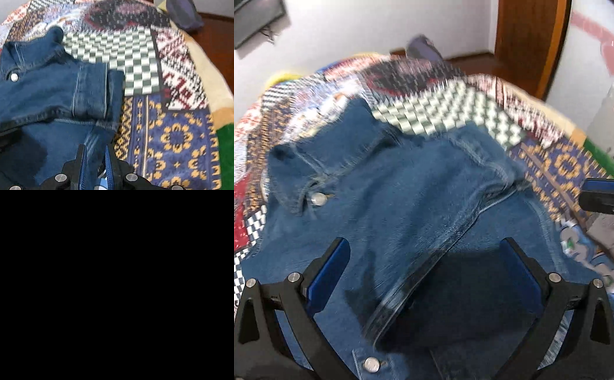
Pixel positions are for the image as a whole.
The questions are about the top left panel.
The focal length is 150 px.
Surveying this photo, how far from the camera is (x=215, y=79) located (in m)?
0.228

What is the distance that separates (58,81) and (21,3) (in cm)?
157.0

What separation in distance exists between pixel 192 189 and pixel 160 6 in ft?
5.052

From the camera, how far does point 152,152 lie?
179mm

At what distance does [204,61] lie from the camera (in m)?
0.260

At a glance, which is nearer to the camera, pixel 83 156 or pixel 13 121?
pixel 83 156

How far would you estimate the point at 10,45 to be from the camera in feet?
1.030

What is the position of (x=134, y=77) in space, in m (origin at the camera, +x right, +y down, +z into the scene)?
(0.031, -0.030, 0.261)

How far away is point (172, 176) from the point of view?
6.08 inches

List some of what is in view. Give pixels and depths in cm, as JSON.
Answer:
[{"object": "blue denim jacket", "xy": [47, 93], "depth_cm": 22.5}, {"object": "patchwork blanket", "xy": [175, 137], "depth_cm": 18.4}, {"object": "purple-grey cushion", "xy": [182, 8], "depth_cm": 112.1}]

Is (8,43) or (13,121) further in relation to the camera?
(8,43)

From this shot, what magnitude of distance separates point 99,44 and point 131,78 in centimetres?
13.0

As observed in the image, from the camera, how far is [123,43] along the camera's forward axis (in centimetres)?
32.1

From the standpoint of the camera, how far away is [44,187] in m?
0.057

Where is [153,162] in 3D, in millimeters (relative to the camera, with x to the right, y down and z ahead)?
(48, 82, 172)

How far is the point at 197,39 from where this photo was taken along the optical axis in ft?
3.877

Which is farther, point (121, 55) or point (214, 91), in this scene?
point (121, 55)

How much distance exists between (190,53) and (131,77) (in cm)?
13.5
